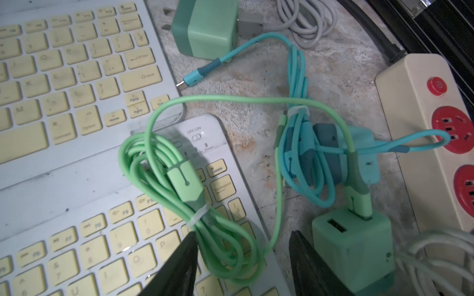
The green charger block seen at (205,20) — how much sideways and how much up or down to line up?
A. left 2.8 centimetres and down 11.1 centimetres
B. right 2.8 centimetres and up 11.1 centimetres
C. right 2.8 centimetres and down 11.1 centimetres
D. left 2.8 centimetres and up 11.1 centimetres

D. left 2.8 centimetres and up 11.1 centimetres

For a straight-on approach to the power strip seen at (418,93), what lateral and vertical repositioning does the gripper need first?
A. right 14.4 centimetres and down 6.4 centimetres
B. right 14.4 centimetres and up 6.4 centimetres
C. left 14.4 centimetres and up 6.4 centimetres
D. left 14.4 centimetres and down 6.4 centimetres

B. right 14.4 centimetres and up 6.4 centimetres

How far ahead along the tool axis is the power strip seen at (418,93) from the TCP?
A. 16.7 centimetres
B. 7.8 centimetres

B. 7.8 centimetres

